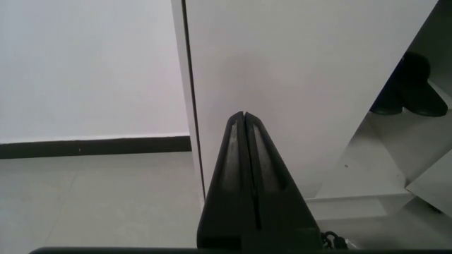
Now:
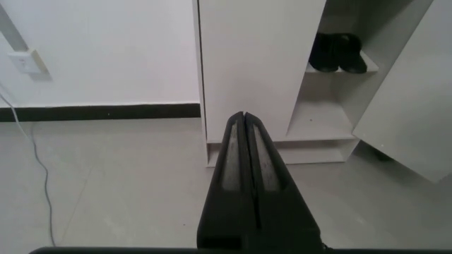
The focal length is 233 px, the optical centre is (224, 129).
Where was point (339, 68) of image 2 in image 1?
[403, 109]
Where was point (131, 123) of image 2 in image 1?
[109, 160]
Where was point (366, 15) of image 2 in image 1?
[438, 24]
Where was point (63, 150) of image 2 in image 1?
[17, 202]
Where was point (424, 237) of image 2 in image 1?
out of view
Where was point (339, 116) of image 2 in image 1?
[384, 160]
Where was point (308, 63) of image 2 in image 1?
hidden
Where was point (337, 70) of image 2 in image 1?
[400, 112]
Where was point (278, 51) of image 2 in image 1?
[324, 97]
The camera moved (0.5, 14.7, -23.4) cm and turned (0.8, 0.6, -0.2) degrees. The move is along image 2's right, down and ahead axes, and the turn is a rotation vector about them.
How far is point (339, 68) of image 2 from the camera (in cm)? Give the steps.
In image 1: (403, 109)
Lens distortion: small
Corrected for the turn = (403, 109) rotated by (-0.8, -0.6, 0.2) degrees = (399, 113)
Disparity in x = 399 - 339 = 60 px
Pixels from centre = 399 - 224 = 175 px
Depth = (focal length * move right - pixels from centre * move ahead) / disparity = (233 * 0.5 - 175 * (-23.4)) / 60 = (116.5 - (-4095)) / 60 = 4211.5 / 60 = 70.2 cm
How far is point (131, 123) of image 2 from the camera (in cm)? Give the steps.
In image 1: (109, 160)
Lens distortion: small
Corrected for the turn = (109, 160) rotated by (-0.8, -0.6, 0.2) degrees = (106, 163)
Disparity in y = 163 - 123 = 40 px
Pixels from centre = 163 - 129 = 34 px
Depth = (focal length * move down - pixels from centre * move ahead) / disparity = (233 * 14.7 - 34 * (-23.4)) / 40 = (3425.1 - (-795.6)) / 40 = 4220.7 / 40 = 105.5 cm
